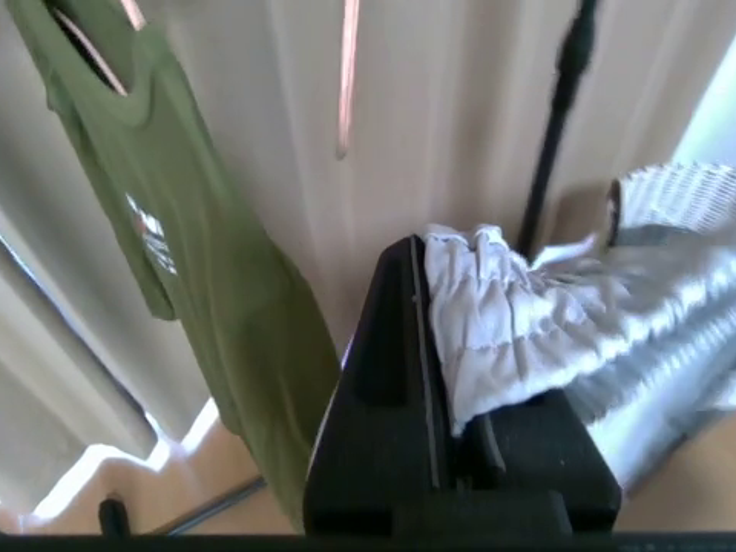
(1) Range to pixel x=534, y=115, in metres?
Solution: 0.924
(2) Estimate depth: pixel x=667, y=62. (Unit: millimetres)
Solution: 1020
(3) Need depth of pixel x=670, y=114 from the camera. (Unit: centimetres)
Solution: 116.1
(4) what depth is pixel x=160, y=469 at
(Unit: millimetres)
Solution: 1043
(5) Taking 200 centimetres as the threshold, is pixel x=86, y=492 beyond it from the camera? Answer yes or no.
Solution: No
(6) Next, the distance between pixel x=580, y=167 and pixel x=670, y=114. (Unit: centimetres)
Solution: 29.2
